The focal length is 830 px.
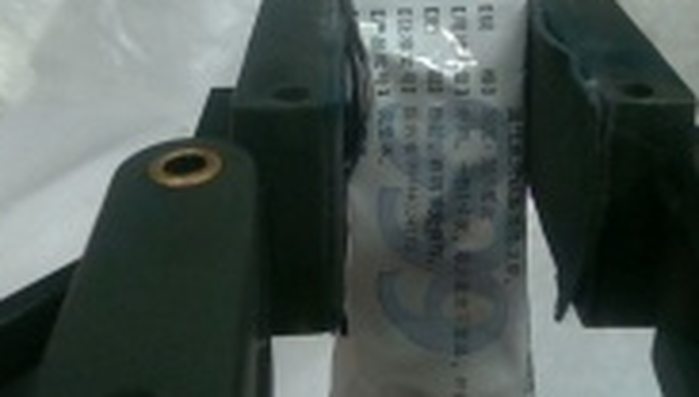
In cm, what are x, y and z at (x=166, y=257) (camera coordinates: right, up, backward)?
(-1.4, -0.5, -6.7)

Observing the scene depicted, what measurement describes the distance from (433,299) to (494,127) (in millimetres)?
22

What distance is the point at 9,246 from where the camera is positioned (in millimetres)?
240

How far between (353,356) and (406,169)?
0.078 feet

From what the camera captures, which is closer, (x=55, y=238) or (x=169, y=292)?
(x=169, y=292)

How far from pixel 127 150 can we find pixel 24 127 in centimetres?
3.3

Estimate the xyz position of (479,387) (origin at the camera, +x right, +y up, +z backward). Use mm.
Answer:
(16, -22, -102)

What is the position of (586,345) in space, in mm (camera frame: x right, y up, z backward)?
(68, -41, -240)

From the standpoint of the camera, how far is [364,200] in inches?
4.01

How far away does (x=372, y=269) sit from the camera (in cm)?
10.2

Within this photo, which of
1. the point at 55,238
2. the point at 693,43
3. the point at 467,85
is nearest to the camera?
the point at 467,85

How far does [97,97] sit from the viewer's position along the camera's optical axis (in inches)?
10.69

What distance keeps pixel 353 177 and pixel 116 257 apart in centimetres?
4.0

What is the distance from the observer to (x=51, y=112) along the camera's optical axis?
267 millimetres

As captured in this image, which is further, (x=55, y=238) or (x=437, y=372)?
(x=55, y=238)

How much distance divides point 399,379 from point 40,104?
20.2 centimetres

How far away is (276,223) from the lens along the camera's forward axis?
0.275 feet

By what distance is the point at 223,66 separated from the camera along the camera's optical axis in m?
0.28

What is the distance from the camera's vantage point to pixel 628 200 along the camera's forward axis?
3.12 inches

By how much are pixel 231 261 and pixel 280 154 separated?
1.7cm

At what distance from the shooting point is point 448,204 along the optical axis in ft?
0.33

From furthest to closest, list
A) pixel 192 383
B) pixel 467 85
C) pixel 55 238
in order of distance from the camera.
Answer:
pixel 55 238
pixel 467 85
pixel 192 383

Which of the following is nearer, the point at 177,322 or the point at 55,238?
the point at 177,322
